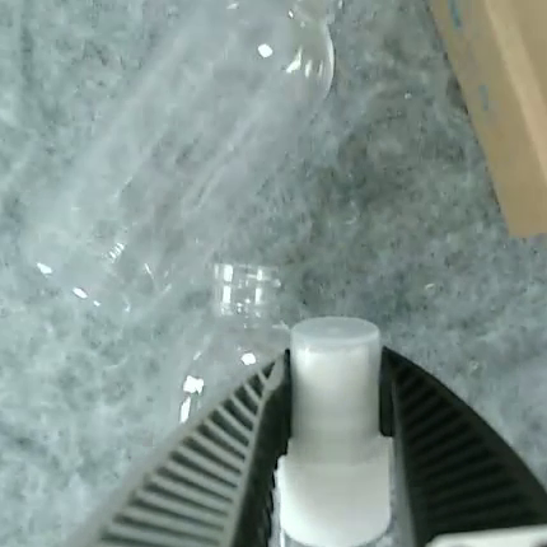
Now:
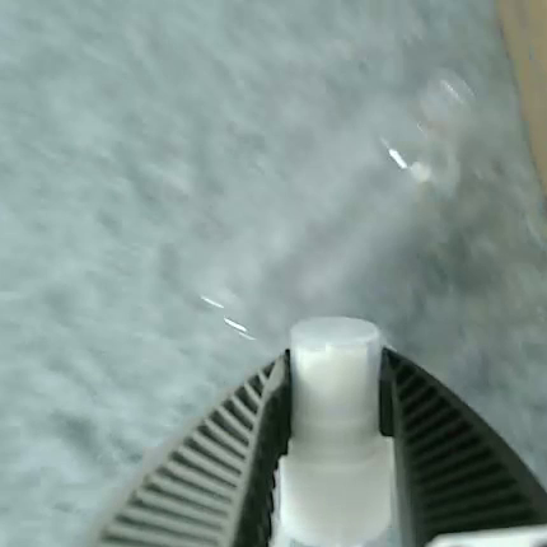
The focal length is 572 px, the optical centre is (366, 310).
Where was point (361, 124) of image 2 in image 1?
[217, 8]
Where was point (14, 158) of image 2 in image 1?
out of view
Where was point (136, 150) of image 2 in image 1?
out of view
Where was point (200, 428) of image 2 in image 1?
on the gripper
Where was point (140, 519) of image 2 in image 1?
on the gripper
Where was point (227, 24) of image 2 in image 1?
out of view
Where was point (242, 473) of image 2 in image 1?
on the gripper
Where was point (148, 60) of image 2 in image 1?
out of view
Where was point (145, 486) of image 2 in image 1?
on the gripper
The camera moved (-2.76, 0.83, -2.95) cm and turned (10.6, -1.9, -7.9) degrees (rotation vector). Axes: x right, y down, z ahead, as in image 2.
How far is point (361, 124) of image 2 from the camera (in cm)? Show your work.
Same point in image 1: (217, 8)
Lens distortion: small
Corrected for the turn = (217, 8) rotated by (-10.6, 1.9, 7.9) degrees = (280, 119)
Parallax in x = 280 − 361 = -81 px
Pixels from centre = 280 − 366 = -86 px
Depth = (focal length × move right − pixels from centre × move ahead) / parallax = (572 × (-2.76) − (-86) × (-2.95)) / (-81) = (-1578.72 − 253.7) / (-81) = -1832.42 / (-81) = 22.6 cm
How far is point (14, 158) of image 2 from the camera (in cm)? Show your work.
Same point in image 1: out of view, so can't triangulate
Depth ≈ 23.4 cm
